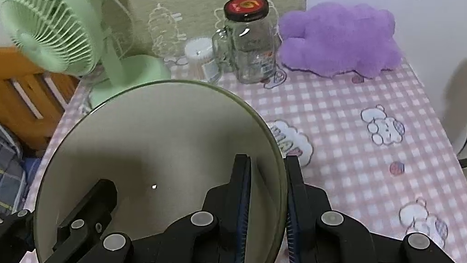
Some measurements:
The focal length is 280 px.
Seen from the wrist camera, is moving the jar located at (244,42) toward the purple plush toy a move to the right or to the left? Right.
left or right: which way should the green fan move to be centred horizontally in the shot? Right.
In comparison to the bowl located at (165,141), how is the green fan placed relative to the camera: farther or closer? Farther.
